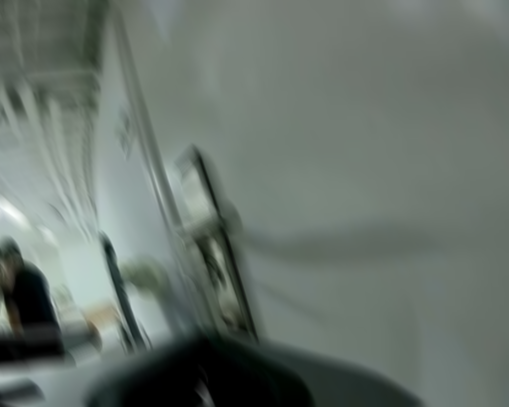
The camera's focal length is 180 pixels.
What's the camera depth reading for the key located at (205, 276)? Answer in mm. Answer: 313 mm from the camera.
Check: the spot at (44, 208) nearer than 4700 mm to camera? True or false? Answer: True.
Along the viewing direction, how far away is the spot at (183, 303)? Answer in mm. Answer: Around 495 mm.
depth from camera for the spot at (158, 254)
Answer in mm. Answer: It's about 563 mm away.
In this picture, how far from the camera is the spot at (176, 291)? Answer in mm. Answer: I'd say 512 mm.
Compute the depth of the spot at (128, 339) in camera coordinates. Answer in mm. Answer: Somewhere near 470 mm.
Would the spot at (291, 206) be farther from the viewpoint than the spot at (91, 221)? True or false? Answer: False.
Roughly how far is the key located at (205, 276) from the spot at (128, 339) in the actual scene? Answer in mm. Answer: About 554 mm.
